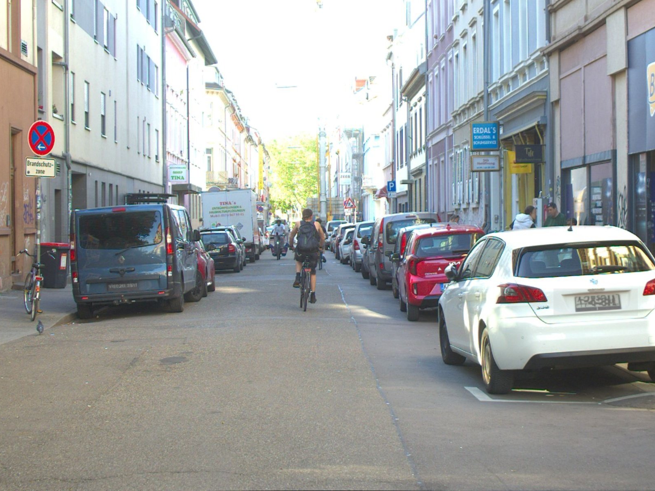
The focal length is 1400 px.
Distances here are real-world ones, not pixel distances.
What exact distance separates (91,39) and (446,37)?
23660mm

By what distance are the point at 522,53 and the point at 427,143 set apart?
31872 mm

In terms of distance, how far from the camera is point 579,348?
12080 mm

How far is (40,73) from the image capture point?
3269cm

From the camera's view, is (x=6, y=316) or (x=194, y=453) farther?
(x=6, y=316)

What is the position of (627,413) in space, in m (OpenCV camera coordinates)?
(2.49, 1.38, 11.64)

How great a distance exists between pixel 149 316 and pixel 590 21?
10.7 meters

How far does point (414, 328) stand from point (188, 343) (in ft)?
13.6

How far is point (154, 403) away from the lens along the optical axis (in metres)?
11.8

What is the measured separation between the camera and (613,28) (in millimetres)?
24941

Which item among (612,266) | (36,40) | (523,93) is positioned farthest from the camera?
(523,93)

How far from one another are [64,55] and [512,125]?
1186cm

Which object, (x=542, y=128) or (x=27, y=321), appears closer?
(x=27, y=321)

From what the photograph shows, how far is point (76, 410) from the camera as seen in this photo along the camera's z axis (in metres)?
11.4

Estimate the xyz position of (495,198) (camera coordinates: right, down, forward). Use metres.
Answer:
(5.05, -1.41, 42.12)

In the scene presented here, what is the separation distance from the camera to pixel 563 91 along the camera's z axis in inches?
1162

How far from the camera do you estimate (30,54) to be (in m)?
31.0

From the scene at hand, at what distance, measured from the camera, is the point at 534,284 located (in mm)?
12280

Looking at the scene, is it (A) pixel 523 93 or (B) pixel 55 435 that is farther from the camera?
(A) pixel 523 93

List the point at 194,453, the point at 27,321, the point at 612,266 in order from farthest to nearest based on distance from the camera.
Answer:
the point at 27,321, the point at 612,266, the point at 194,453

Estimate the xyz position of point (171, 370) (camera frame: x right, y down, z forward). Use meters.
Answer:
(-1.59, 1.27, 14.32)

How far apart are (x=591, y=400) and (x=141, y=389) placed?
4044mm

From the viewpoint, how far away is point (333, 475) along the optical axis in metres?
8.45
